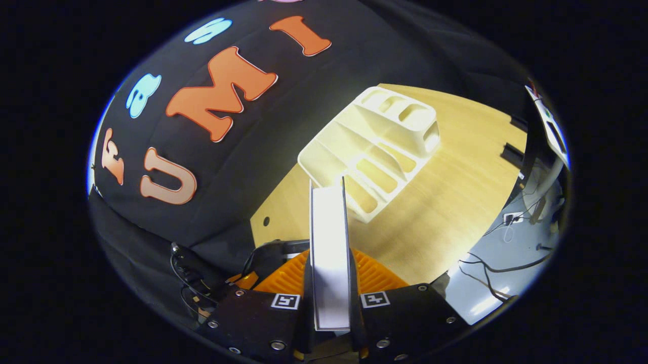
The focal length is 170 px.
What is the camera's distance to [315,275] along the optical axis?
0.364 feet

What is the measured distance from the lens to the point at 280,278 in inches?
3.53

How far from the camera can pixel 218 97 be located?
38.3cm

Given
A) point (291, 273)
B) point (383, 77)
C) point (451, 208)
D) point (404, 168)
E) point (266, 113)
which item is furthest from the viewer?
point (383, 77)

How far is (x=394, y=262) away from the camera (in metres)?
0.34

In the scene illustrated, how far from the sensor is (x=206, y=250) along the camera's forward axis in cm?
78.6

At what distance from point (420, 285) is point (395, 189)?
390 mm

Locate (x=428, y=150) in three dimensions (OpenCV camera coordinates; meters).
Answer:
(0.284, -0.111, 0.370)

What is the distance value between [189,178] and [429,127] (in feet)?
2.77

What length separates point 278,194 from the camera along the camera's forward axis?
79.1 cm

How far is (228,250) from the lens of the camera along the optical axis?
0.87m

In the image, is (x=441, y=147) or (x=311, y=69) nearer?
(x=441, y=147)

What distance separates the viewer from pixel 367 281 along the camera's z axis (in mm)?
86

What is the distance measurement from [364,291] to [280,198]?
0.73m

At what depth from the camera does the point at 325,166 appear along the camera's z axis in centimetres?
50.7

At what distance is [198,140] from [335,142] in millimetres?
510

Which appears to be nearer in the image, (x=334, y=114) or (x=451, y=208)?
(x=451, y=208)

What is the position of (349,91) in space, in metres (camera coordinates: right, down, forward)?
(0.113, -0.509, 0.636)

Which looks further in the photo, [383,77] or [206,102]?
[383,77]

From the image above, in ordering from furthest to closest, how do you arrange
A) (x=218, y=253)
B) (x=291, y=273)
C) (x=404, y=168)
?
(x=218, y=253) > (x=404, y=168) > (x=291, y=273)

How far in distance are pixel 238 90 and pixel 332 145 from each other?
40.9cm

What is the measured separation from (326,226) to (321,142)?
0.36m

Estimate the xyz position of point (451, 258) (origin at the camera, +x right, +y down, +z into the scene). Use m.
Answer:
(0.294, 0.191, 0.254)
